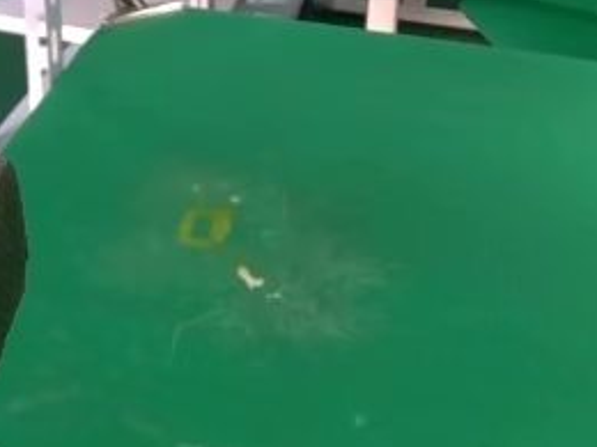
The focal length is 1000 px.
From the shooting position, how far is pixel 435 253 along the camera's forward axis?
62.6cm

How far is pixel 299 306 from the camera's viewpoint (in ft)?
1.910

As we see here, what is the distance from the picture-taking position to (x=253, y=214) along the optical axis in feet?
2.103

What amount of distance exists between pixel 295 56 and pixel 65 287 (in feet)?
1.013

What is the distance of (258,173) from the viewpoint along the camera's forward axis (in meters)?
0.675

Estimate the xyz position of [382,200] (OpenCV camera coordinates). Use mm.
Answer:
(54, -16, 662)

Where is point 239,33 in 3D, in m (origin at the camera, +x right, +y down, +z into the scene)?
(-0.049, -0.160, 0.823)

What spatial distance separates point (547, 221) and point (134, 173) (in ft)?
0.897

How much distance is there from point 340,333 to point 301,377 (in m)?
0.039

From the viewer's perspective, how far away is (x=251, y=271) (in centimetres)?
60.1

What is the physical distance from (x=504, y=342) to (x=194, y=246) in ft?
0.625

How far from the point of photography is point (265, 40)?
2.678 feet

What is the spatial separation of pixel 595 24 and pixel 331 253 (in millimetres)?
919

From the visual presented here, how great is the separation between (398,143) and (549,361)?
0.699 feet

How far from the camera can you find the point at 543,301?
23.64 inches

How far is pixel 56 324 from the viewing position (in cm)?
55.6

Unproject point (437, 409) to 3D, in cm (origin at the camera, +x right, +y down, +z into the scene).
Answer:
(7.1, 9.5, 53.2)

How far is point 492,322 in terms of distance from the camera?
584mm
